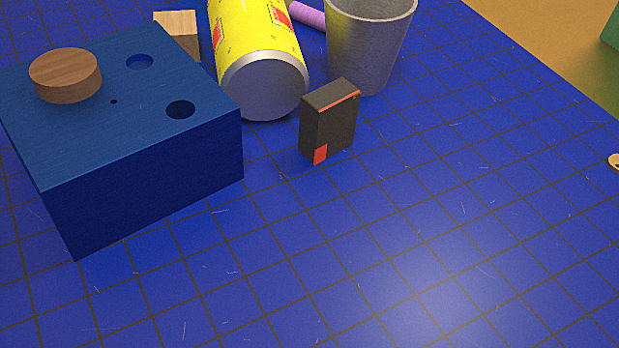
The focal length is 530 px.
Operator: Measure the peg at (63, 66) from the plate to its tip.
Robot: Roughly 0.5 in.
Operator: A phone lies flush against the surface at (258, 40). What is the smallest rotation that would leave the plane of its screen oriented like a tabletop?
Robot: Roughly 4 deg.
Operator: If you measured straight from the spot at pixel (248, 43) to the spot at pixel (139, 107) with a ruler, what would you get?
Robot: Roughly 3.7 in.
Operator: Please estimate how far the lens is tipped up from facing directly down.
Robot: Roughly 42 deg.
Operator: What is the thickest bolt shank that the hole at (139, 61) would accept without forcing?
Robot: Roughly 0.7 in.
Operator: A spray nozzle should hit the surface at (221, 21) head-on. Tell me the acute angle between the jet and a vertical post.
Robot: Roughly 51 deg.
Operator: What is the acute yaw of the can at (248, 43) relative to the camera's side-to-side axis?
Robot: Roughly 78 deg.
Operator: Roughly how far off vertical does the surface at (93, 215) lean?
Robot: Roughly 0 deg.
